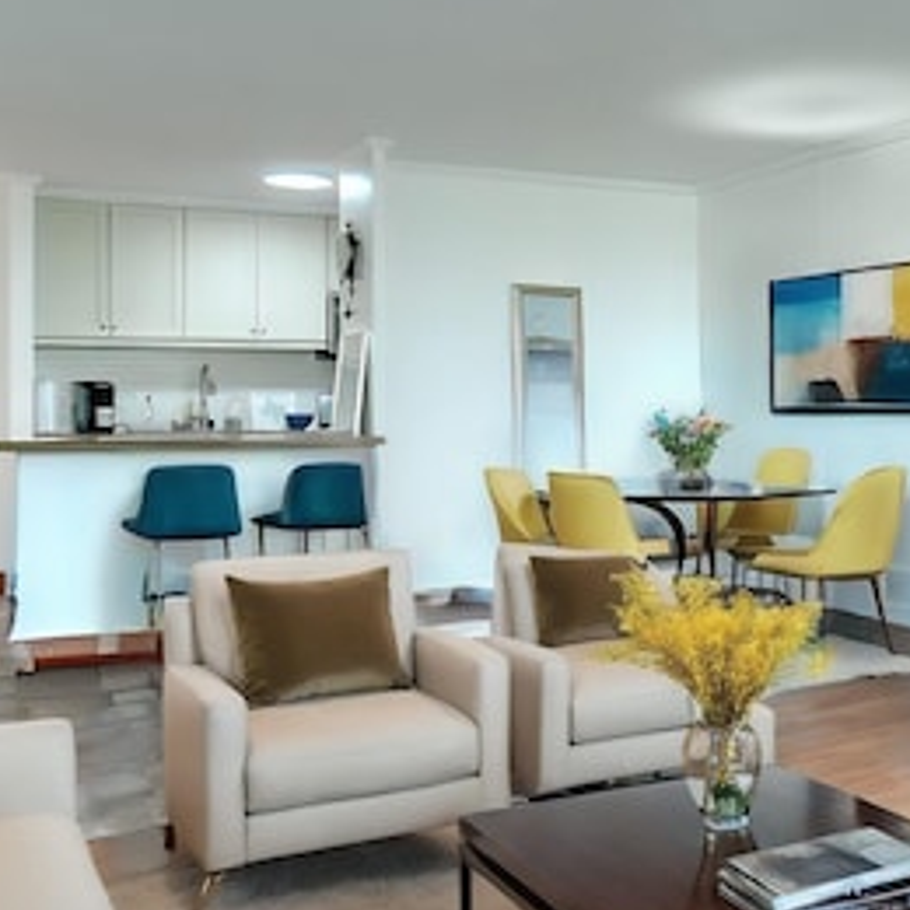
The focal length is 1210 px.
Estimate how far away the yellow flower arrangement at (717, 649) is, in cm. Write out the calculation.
Endpoints: (614, 649), (815, 649)
True span ≈ 36.9 cm
Span in pixels = 815 - 614 = 201 px
Distance = focal length · true span / span in pixels = 1210 · 36.9 / 201 = 222.1 cm
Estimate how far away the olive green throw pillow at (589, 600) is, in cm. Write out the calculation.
Endpoints: (528, 565), (636, 565)
True span ≈ 34.9 cm
Span in pixels = 636 - 528 = 108 px
Distance = focal length · true span / span in pixels = 1210 · 34.9 / 108 = 391.0 cm
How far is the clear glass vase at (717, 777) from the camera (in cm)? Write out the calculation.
Endpoints: (722, 726), (722, 832)
True span ≈ 20.3 cm
Span in pixels = 832 - 726 = 106 px
Distance = focal length · true span / span in pixels = 1210 · 20.3 / 106 = 231.7 cm
